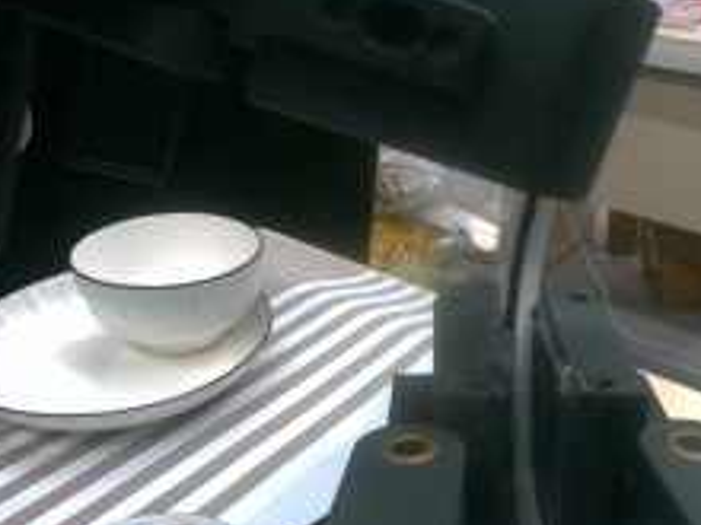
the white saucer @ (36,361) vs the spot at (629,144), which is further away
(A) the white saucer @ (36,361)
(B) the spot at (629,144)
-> B
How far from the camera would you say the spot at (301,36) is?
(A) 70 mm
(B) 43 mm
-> A
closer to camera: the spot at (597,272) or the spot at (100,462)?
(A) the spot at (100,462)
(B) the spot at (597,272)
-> A
